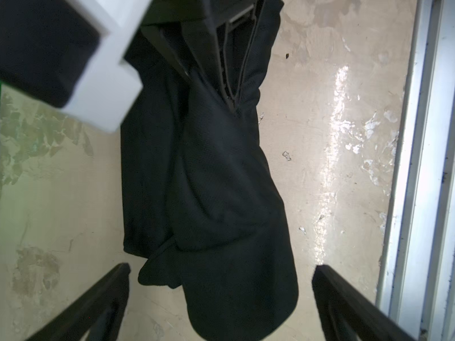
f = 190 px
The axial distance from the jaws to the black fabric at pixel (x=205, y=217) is 0.058m.
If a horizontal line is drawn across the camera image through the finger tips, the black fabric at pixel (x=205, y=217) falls above it.
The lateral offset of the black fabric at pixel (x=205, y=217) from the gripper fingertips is 0.018m left.
